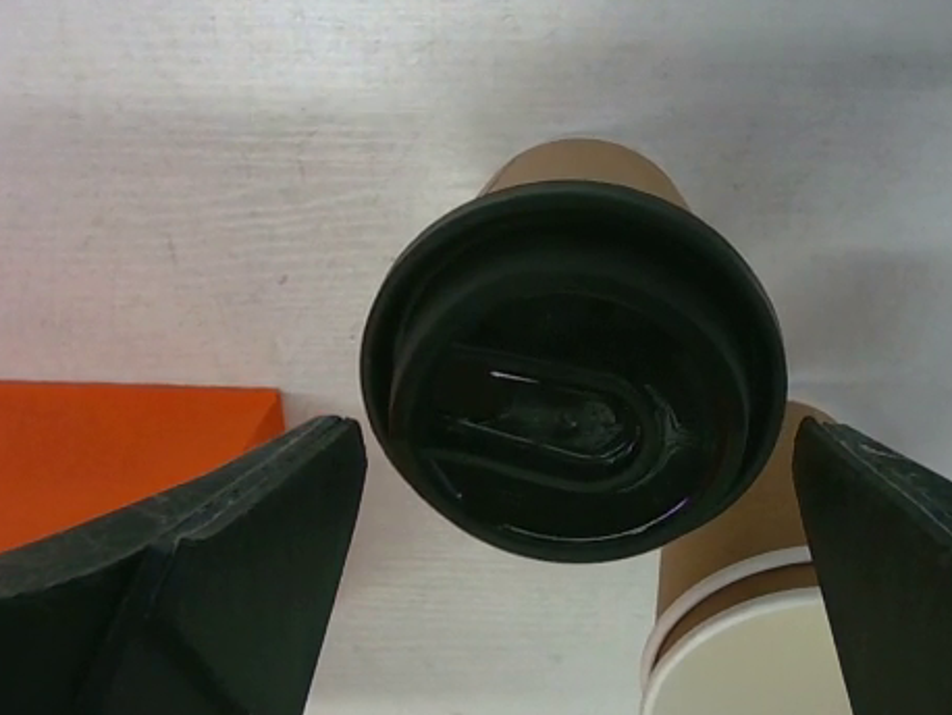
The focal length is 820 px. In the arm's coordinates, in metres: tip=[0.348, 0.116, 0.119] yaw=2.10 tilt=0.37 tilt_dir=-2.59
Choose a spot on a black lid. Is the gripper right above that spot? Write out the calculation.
Black lid: pixel (574, 371)
Going straight down, the gripper lands at: (564, 371)
Error right in the picture ≈ 0.002 m
Error up in the picture ≈ 0.000 m
Picture right, in the arm's axes = (cos(yaw), sin(yaw)) = (cos(2.10), sin(2.10)) = (-0.505, 0.863)
Picture up, in the arm's axes = (-sin(yaw), cos(yaw)) = (-0.863, -0.505)
Move = error right * picture right + error up * picture up = 0.002 * (-0.505, 0.863) + 0.000 * (-0.863, -0.505) = (-0.001, 0.002) m
Goal = tip + move = (0.348, 0.116) + (-0.001, 0.002) = (0.347, 0.118) m
Length of the move = sqrt((-0.001)^2 + 0.002^2) = 0.002 m
Lined up (within 0.02 m)? 0.002 < 0.02, so yes
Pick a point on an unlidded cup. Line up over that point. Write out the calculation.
Unlidded cup: pixel (751, 697)
Going straight down, the gripper lands at: (564, 371)
Error right in the picture ≈ 0.045 m
Error up in the picture ≈ -0.091 m
Picture right, in the arm's axes = (cos(yaw), sin(yaw)) = (cos(2.10), sin(2.10)) = (-0.505, 0.863)
Picture up, in the arm's axes = (-sin(yaw), cos(yaw)) = (-0.863, -0.505)
Move = error right * picture right + error up * picture up = 0.045 * (-0.505, 0.863) + (-0.091) * (-0.863, -0.505) = (0.056, 0.085) m
Goal = tip + move = (0.348, 0.116) + (0.056, 0.085) = (0.404, 0.201) m
Length of the move = sqrt(0.056^2 + 0.085^2) = 0.102 m
Lined up before moving (within 0.02 m)? 0.102 >= 0.02, so no
